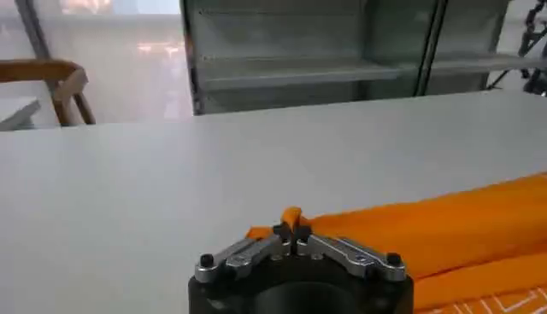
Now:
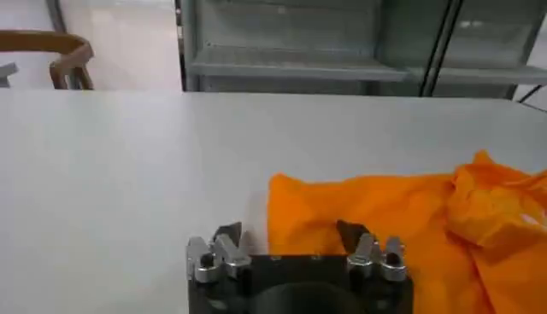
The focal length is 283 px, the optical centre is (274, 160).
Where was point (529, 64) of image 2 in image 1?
[498, 50]
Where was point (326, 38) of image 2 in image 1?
[316, 43]
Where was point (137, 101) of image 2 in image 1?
[196, 127]
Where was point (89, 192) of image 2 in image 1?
[231, 225]
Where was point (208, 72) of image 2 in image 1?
[215, 87]
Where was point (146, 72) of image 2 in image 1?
[138, 91]
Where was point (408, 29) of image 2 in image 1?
[397, 29]
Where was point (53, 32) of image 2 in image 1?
[39, 60]
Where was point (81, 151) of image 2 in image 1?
[188, 185]
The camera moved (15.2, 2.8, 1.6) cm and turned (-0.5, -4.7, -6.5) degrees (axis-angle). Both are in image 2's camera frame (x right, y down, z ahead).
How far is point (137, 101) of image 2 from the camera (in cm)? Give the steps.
Match in image 1: (196, 127)
Lens distortion: small
Without the rotation = (196, 127) rotated by (0.5, 4.7, 6.5) degrees = (225, 118)
Shift in x = 225 - 137 = 88 px
Pixels from centre = 225 - 274 = -49 px
Depth = (focal length * move right - pixels from centre * move ahead) / shift = (283 * 15.2 - (-49) * 1.6) / 88 = (4301.6 - (-78.4)) / 88 = 4380 / 88 = 49.8 cm
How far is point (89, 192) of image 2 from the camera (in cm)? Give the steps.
Match in image 1: (231, 225)
Lens distortion: small
Without the rotation = (231, 225) rotated by (0.5, 4.7, 6.5) degrees = (248, 218)
Shift in x = 248 - 89 = 159 px
Pixels from centre = 248 - 274 = -26 px
Depth = (focal length * move right - pixels from centre * move ahead) / shift = (283 * 15.2 - (-26) * 1.6) / 159 = (4301.6 - (-41.6)) / 159 = 4343.2 / 159 = 27.3 cm
